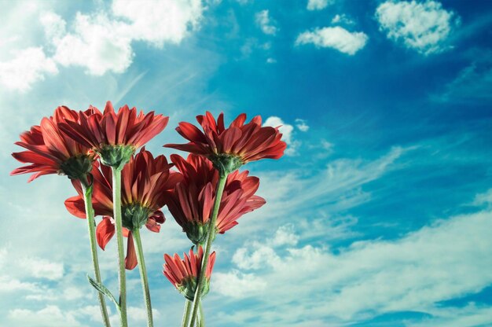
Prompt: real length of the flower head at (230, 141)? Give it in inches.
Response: Approx. 2.3 inches.

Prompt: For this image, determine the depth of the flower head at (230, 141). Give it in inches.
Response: Approx. 15.7 inches.

